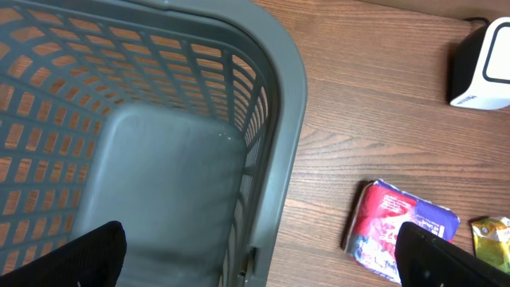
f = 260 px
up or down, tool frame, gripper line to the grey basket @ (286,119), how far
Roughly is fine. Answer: Up 2 centimetres.
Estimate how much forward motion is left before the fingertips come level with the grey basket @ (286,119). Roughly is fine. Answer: 7 centimetres.
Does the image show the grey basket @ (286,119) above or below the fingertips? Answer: Above.
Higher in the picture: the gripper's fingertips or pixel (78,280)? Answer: The gripper's fingertips.
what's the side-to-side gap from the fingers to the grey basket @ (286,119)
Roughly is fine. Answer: Right 2 centimetres.
